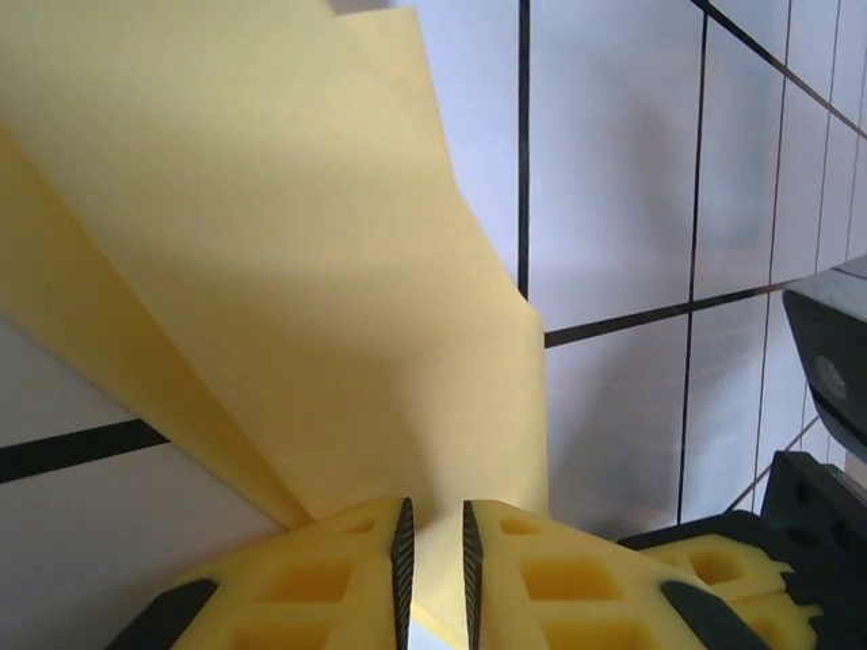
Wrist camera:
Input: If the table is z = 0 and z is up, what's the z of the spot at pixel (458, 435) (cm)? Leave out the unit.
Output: 0.0
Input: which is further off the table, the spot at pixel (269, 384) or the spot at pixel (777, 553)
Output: spot at pixel (777, 553)
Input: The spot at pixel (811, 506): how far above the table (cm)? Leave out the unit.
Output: 4.7
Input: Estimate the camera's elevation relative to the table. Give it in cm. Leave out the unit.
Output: 7.3
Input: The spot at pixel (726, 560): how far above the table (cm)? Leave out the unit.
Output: 3.6
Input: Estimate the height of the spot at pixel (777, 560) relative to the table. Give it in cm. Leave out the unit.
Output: 4.6
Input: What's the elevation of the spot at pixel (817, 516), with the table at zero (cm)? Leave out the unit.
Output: 4.9
